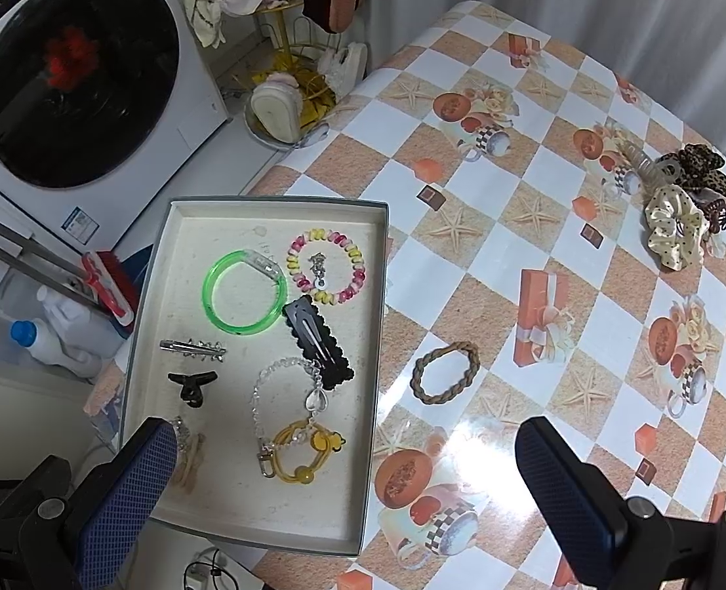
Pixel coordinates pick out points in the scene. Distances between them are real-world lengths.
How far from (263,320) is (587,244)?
325 millimetres

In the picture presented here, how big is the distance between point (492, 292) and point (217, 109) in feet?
3.313

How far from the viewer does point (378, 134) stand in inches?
16.12

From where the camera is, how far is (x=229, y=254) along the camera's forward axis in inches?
13.61

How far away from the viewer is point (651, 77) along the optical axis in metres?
0.557

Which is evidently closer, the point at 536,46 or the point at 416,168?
the point at 416,168

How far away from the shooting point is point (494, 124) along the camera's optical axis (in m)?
0.418

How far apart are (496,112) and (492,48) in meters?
0.138

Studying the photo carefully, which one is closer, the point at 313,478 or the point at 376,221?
the point at 313,478

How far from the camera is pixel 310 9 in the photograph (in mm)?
699

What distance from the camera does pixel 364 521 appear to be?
26.2 cm

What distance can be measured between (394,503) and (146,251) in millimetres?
942

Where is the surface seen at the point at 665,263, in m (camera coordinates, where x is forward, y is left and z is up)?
(0.347, -0.329, 0.036)

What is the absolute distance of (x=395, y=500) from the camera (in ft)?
0.975

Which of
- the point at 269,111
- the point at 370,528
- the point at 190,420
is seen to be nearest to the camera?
the point at 370,528

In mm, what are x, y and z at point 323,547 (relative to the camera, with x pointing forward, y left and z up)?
(268, 29, -195)

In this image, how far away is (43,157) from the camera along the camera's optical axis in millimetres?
607

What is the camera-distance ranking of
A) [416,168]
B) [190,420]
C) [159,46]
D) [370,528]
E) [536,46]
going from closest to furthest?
[370,528] → [190,420] → [416,168] → [536,46] → [159,46]

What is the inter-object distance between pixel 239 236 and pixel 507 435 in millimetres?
301

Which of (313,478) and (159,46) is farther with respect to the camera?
(159,46)

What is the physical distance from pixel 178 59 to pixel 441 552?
3.472 ft

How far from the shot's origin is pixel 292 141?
105.1 cm

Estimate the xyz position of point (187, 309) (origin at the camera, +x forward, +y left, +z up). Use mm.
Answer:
(345, 160, -13)
